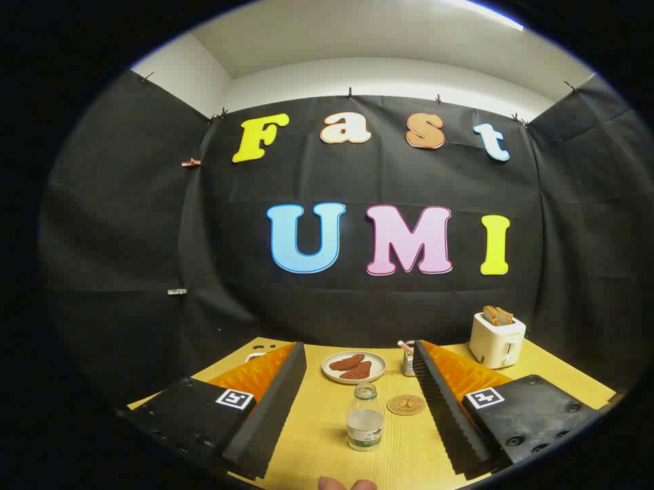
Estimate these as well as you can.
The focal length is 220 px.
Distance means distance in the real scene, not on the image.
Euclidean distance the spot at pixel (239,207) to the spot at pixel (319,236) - 409 mm
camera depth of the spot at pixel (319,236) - 865 mm
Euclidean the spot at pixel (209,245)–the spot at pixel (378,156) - 893 mm
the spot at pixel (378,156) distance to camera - 873 mm
